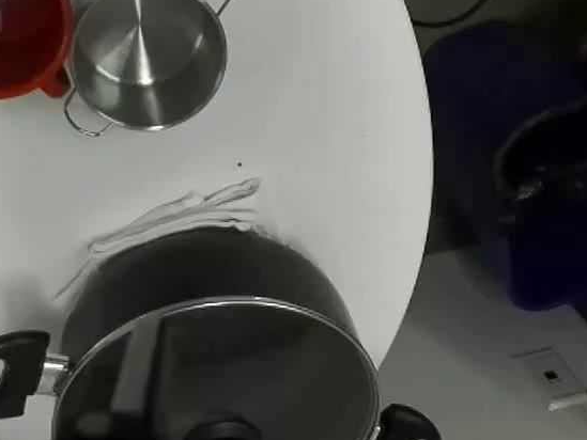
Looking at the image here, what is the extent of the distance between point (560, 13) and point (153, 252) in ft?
3.46

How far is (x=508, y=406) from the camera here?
111.3cm

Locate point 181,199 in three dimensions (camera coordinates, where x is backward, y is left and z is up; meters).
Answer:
(-0.592, 0.086, 0.016)

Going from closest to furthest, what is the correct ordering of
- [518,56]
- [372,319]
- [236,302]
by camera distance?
[236,302], [372,319], [518,56]

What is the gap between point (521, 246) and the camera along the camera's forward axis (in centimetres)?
114.7

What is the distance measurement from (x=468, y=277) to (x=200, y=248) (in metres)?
0.86

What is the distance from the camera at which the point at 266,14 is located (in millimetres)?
541

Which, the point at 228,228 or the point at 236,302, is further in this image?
the point at 228,228

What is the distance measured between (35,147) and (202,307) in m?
0.17

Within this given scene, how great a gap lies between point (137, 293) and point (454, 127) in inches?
28.99

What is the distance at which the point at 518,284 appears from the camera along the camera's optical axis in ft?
3.78

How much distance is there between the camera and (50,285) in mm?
610

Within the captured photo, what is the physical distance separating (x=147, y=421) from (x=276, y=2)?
457 mm

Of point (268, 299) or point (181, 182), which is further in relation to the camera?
point (181, 182)

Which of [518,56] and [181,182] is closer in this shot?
[181,182]

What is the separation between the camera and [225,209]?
1.974 ft

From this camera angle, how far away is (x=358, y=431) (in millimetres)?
566

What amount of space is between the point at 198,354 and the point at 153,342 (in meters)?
0.46

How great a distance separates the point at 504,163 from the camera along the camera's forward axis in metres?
1.09

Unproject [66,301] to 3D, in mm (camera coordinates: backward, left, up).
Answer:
(-620, 183, -66)

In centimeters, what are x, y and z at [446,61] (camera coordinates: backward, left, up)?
(-123.6, -23.1, 24.2)

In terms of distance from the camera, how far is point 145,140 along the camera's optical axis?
56.4cm

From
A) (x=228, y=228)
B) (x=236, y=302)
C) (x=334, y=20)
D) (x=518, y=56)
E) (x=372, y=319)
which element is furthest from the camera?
(x=518, y=56)
